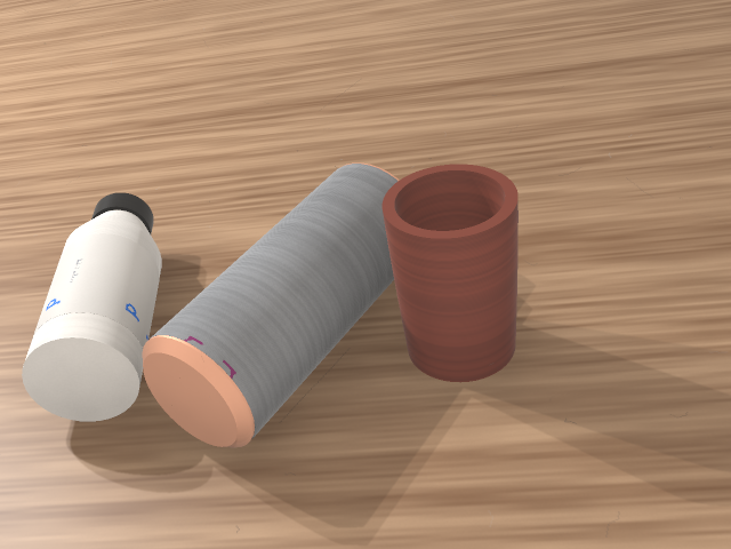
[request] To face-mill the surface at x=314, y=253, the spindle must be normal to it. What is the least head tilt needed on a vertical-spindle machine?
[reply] about 29°
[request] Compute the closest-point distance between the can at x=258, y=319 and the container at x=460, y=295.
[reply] about 0.011 m
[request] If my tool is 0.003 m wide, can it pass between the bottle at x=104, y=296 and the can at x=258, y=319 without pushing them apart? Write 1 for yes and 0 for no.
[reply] 1
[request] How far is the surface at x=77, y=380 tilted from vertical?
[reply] about 0°
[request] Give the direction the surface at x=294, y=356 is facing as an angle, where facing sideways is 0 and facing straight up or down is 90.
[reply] about 11°
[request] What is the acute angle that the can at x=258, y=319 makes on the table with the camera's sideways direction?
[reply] about 58°
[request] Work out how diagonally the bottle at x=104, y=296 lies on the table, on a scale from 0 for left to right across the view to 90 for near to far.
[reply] about 85°
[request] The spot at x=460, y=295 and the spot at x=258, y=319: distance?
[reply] about 0.073 m
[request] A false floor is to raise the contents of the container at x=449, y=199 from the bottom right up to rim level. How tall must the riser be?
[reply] about 0.068 m
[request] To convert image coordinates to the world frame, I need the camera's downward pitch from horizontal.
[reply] about 37°
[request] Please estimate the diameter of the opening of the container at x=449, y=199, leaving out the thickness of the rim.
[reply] about 0.040 m
